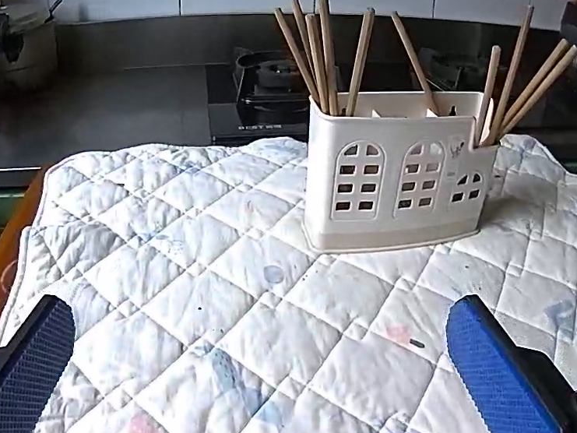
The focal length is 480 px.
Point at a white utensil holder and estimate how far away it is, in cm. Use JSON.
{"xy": [395, 177], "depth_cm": 43.3}
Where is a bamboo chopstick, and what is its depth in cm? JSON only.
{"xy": [399, 26], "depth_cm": 44.3}
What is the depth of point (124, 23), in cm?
108.6
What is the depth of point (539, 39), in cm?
122.2
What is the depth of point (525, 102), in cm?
40.7
